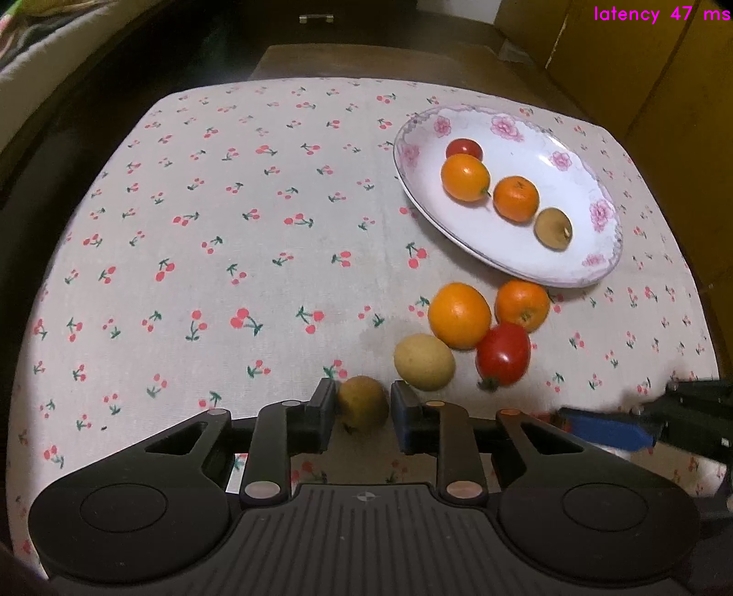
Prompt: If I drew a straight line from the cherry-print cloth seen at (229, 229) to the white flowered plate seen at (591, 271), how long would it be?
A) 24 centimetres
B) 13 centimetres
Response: A

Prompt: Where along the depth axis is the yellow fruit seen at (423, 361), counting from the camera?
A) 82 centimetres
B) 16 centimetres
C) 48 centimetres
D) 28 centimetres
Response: B

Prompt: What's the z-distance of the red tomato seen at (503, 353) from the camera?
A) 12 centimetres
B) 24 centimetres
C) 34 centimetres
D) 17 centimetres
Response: D

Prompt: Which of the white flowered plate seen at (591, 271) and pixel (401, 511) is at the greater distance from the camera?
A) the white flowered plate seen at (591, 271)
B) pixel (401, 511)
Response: A

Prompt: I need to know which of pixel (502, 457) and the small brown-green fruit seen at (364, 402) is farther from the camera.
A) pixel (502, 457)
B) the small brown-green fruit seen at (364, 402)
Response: B

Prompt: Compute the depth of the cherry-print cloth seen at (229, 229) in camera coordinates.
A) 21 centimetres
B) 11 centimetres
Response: A

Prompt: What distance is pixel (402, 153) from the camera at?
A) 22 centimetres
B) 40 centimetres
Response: A

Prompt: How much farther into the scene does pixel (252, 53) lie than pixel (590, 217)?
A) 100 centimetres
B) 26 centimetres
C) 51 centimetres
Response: C

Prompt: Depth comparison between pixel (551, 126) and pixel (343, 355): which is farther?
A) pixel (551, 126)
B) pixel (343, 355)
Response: A

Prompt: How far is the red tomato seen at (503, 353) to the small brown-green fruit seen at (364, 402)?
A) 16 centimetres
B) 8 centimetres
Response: B

